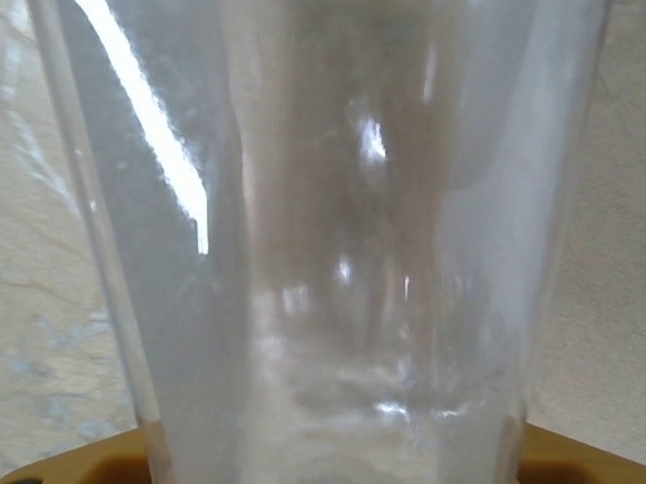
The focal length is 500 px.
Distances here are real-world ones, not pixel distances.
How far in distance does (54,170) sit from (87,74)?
2.5 centimetres

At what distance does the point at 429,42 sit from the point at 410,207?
0.034 m

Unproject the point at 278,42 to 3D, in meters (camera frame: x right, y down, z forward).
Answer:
(-0.009, -0.040, 0.101)

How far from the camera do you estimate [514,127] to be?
0.341 ft

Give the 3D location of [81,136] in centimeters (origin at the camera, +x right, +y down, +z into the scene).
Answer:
(-5.4, -2.4, 11.3)

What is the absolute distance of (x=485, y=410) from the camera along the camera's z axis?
5.10 inches

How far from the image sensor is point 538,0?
95mm

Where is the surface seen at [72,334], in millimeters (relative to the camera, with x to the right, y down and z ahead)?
(-68, 25, 136)

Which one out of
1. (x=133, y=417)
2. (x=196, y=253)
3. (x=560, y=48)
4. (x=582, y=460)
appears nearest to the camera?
(x=582, y=460)

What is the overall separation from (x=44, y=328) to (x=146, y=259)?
4.2 cm

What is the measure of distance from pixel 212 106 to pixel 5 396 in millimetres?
110

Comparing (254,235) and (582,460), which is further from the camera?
(254,235)

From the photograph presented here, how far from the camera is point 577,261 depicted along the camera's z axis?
0.367ft

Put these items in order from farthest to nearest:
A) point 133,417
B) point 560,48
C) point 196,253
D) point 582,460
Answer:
1. point 133,417
2. point 196,253
3. point 560,48
4. point 582,460

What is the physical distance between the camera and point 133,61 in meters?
0.105

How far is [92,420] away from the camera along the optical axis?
0.481 feet

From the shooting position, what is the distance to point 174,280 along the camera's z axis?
120mm

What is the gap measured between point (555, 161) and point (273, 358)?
0.080 m

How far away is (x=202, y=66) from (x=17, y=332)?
91 mm

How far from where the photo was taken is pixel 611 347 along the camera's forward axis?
119 millimetres

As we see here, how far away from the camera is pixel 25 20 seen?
4.18 inches

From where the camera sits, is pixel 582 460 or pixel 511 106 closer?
pixel 582 460

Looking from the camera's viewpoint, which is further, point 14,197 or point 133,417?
point 133,417
